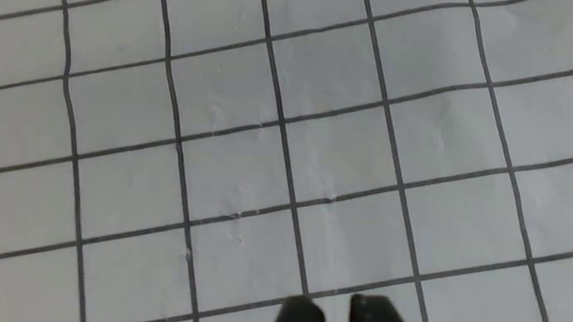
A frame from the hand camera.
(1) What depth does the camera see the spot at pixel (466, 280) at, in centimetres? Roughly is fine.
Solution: Roughly 31 cm
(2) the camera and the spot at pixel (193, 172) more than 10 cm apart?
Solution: Yes
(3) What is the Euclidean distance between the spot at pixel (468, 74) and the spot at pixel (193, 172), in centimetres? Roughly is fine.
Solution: Roughly 13 cm
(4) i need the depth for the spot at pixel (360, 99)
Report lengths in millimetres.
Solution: Roughly 338 mm
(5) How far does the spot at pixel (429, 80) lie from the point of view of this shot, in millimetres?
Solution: Roughly 336 mm
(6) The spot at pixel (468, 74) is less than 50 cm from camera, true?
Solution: Yes
